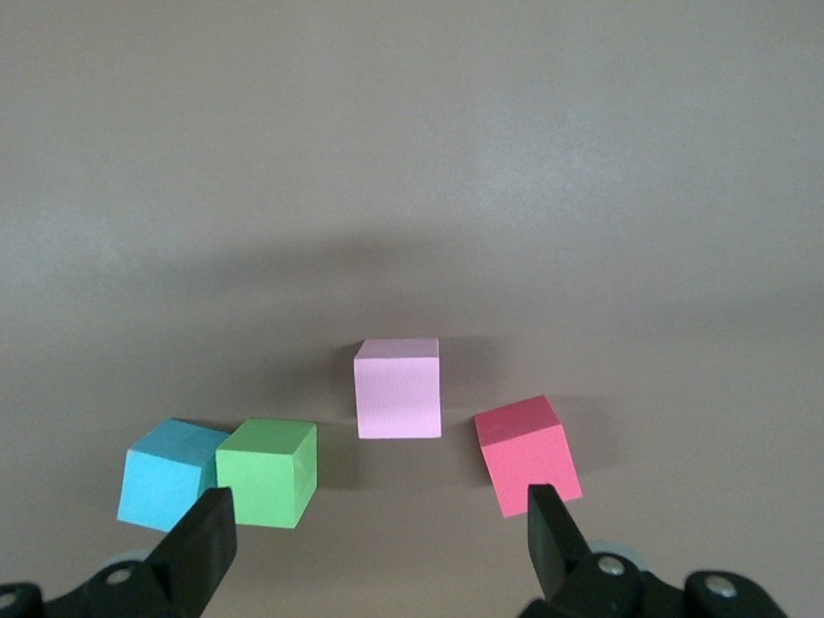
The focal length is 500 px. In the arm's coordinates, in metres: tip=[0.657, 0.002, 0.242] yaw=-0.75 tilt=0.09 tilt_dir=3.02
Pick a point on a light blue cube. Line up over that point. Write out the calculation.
Light blue cube: pixel (170, 464)
Spot straight below the gripper: (418, 345)
Offset right in the image ≈ -0.186 m
Offset up in the image ≈ -0.087 m
Image right, in the arm's axes = (cos(yaw), sin(yaw)) = (cos(-0.75), sin(-0.75)) = (0.732, -0.682)
Image up, in the arm's axes = (-sin(yaw), cos(yaw)) = (0.682, 0.732)
Move = offset right × image right + offset up × image up = -0.186 × (0.732, -0.682) + (-0.087) × (0.682, 0.732) = (-0.195, 0.063) m
Target = tip + move = (0.657, 0.002) + (-0.195, 0.063) = (0.462, 0.065) m
Length of the move = √((-0.195)² + 0.063²) = 0.205 m
Lined up before moving (within 0.02 m)? 0.205 ≥ 0.02, so no
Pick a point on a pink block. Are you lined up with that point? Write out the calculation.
Pink block: pixel (522, 437)
Spot straight below the gripper: (418, 345)
Offset right in the image ≈ 0.074 m
Offset up in the image ≈ -0.062 m
Image right, in the arm's axes = (cos(yaw), sin(yaw)) = (cos(-0.75), sin(-0.75)) = (0.732, -0.682)
Image up, in the arm's axes = (-sin(yaw), cos(yaw)) = (0.682, 0.732)
Move = offset right × image right + offset up × image up = 0.074 × (0.732, -0.682) + (-0.062) × (0.682, 0.732) = (0.012, -0.096) m
Target = tip + move = (0.657, 0.002) + (0.012, -0.096) = (0.669, -0.094) m
Length of the move = √(0.012² + (-0.096)²) = 0.097 m
Lined up (within 0.02 m)? 0.097 ≥ 0.02, so no
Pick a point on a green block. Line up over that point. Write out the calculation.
Green block: pixel (267, 460)
Spot straight below the gripper: (418, 345)
Offset right in the image ≈ -0.111 m
Offset up in the image ≈ -0.082 m
Image right, in the arm's axes = (cos(yaw), sin(yaw)) = (cos(-0.75), sin(-0.75)) = (0.732, -0.682)
Image up, in the arm's axes = (-sin(yaw), cos(yaw)) = (0.682, 0.732)
Move = offset right × image right + offset up × image up = -0.111 × (0.732, -0.682) + (-0.082) × (0.682, 0.732) = (-0.137, 0.016) m
Target = tip + move = (0.657, 0.002) + (-0.137, 0.016) = (0.520, 0.018) m
Length of the move = √((-0.137)² + 0.016²) = 0.138 m
Lined up before moving (within 0.02 m)? 0.138 ≥ 0.02, so no
